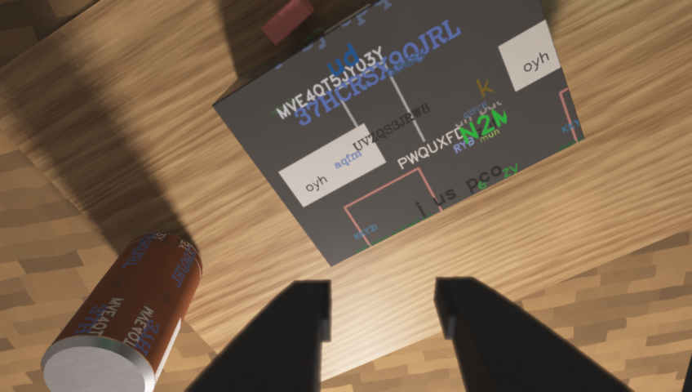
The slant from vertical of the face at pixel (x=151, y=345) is 0°.
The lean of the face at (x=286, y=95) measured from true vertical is 90°.
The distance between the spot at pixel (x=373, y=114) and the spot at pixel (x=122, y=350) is 0.199 m.
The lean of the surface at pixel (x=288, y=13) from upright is 90°.
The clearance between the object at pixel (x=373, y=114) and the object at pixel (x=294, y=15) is 0.007 m.
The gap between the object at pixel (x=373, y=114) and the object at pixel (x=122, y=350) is 0.113 m.
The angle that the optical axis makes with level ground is 63°.
